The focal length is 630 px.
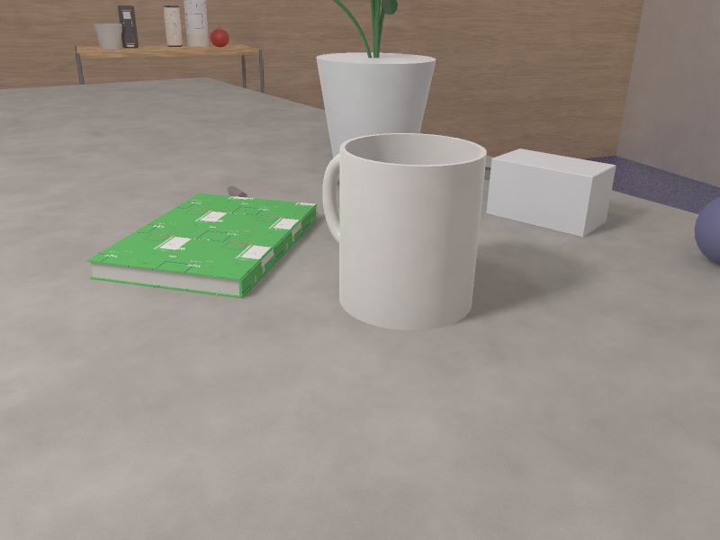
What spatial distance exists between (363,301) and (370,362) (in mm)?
50

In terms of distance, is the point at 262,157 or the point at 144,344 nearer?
the point at 144,344

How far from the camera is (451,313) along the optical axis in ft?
1.293

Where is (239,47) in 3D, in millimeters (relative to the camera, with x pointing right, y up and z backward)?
(-432, 801, -2271)

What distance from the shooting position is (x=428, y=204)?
35.8 centimetres

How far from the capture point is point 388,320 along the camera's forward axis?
0.389 m

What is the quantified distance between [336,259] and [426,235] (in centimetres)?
13.9

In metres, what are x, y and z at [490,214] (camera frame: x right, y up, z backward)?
(0.124, 0.052, -0.597)

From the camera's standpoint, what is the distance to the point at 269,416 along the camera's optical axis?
12.15 inches

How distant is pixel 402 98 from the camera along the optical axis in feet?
2.250

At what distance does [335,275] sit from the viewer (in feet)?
1.519

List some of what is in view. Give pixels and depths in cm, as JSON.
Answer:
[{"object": "book", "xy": [207, 245], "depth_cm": 47.5}, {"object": "block", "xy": [550, 191], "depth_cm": 55.1}, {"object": "mug", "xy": [406, 227], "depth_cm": 36.3}]

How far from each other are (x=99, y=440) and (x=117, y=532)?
60 mm

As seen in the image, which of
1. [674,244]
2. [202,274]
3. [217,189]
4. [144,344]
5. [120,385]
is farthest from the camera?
[217,189]

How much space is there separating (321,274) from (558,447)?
0.226 metres

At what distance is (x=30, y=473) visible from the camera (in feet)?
0.883

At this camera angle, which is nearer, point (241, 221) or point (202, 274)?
point (202, 274)

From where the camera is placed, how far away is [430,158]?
431 mm
